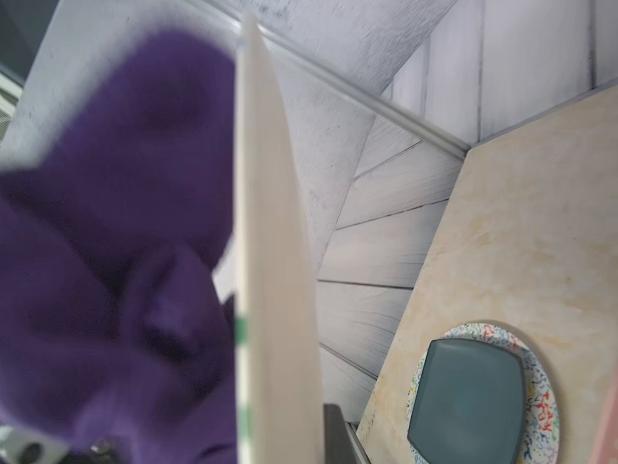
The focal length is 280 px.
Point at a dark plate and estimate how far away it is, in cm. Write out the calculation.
Location: (468, 413)
Endpoints: (415, 401), (523, 427)
Span in pixels = sqrt((523 - 415)^2 + (427 - 401)^2) = 111 px
Actual span: about 16.9 cm
Depth = focal length * actual span / span in pixels = 280 * 16.9 / 111 = 42.6 cm
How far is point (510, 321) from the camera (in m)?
0.409
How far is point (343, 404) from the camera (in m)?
0.713
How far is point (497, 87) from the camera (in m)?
0.501
